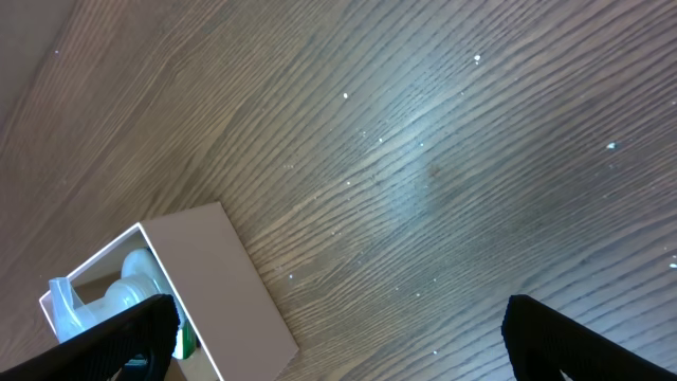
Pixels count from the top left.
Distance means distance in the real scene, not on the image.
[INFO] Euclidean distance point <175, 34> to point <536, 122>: 37 cm
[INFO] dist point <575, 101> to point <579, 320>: 17 cm
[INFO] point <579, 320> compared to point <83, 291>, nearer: point <579, 320>
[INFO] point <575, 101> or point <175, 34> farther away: point <175, 34>
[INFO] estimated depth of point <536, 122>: 27 cm
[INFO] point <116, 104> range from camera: 42 cm
